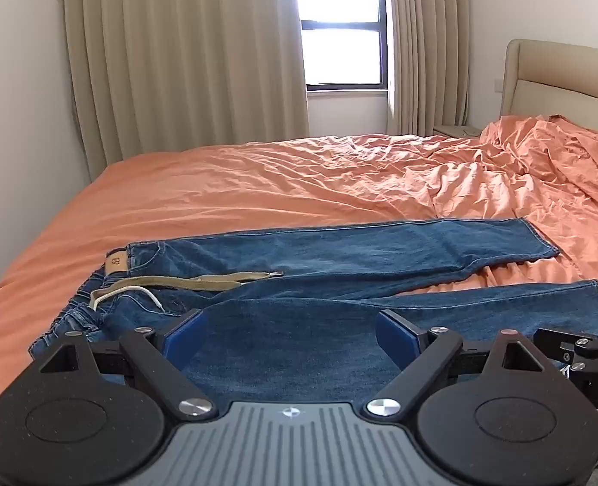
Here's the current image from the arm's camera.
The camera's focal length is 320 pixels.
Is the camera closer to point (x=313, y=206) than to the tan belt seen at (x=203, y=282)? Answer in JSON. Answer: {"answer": false}
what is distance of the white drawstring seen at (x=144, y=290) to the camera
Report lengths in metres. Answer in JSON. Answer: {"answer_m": 0.435}
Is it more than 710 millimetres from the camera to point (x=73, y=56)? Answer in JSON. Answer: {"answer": true}
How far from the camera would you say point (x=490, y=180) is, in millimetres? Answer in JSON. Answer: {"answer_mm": 887}
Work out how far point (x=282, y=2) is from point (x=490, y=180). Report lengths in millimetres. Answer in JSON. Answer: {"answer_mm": 1385}
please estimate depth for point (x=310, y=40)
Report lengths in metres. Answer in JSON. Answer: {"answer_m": 1.686}
